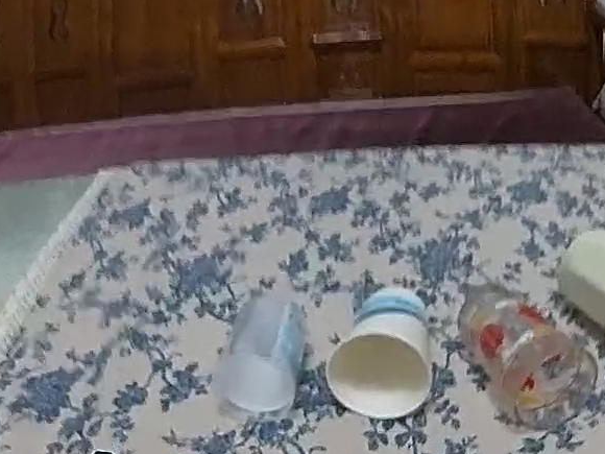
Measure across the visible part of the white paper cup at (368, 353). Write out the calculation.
True size ≈ 6.6 cm
Edges: (333, 353), (431, 353)
Size in the image = 431 - 333 = 98 px
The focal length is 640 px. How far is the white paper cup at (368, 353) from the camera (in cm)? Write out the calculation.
Depth = focal length · true size / size in the image = 640 · 6.6 / 98 = 43.1 cm
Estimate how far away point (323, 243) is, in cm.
64.9
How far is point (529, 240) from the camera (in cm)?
65.5
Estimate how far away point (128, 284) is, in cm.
58.9
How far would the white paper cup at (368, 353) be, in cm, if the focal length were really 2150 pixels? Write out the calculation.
Depth = focal length · true size / size in the image = 2150 · 6.6 / 98 = 144.8 cm
